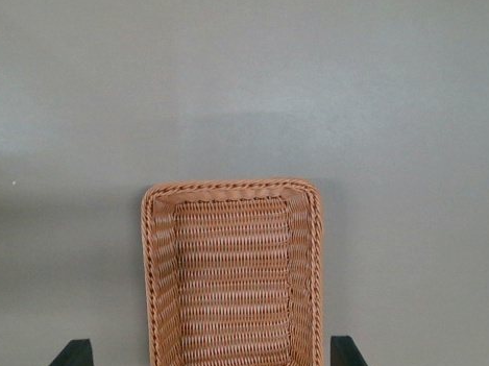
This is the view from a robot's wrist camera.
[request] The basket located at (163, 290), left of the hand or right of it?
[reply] Left.
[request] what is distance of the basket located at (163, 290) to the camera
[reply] 22.8 in.
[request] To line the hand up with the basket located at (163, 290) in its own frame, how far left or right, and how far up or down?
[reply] 3.7 in to the left and 4.8 in down.
